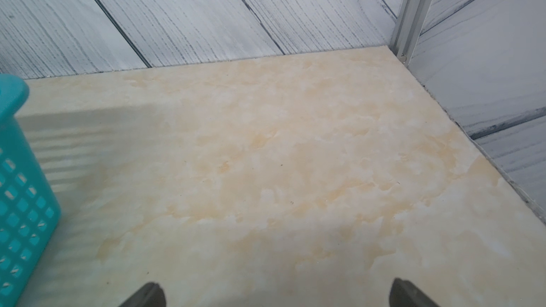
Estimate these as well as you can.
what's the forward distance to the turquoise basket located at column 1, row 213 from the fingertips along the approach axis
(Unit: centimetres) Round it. 5 cm
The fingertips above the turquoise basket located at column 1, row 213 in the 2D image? No
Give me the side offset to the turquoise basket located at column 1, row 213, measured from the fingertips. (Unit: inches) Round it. Left: 7 in
